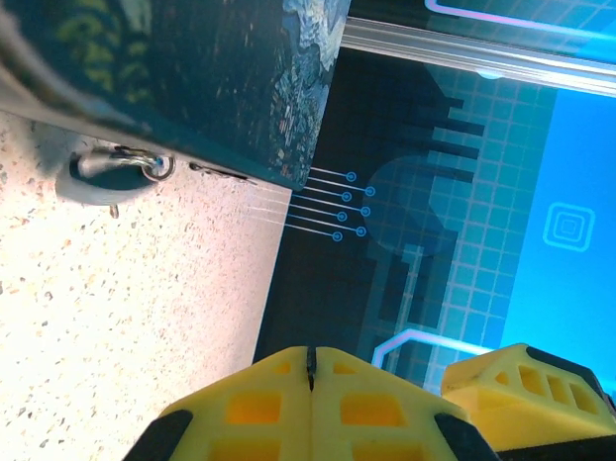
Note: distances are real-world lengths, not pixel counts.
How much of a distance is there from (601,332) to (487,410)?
2.201 ft

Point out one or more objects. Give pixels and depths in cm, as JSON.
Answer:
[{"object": "padlock", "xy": [94, 177], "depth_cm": 10.6}]

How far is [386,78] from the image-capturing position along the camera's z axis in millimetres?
698

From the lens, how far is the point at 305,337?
2.279 ft

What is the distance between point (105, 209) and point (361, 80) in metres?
0.63

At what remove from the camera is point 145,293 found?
208mm

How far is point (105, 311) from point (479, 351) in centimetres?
65.1

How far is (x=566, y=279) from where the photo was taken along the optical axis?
655 millimetres

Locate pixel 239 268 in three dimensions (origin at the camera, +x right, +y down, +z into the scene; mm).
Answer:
(-72, 40, 402)

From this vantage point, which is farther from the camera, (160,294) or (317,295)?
(317,295)

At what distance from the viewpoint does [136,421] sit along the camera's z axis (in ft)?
0.77

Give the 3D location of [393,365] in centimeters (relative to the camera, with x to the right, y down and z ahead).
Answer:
(15.1, 23.9, 68.0)

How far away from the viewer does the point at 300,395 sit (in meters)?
0.07

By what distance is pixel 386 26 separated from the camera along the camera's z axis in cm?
66.4

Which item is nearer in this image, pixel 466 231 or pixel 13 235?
pixel 13 235

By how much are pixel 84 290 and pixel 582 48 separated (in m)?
0.77

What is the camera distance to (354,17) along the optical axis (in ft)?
2.19

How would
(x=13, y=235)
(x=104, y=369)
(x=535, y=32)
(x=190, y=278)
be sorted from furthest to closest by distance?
1. (x=535, y=32)
2. (x=190, y=278)
3. (x=104, y=369)
4. (x=13, y=235)
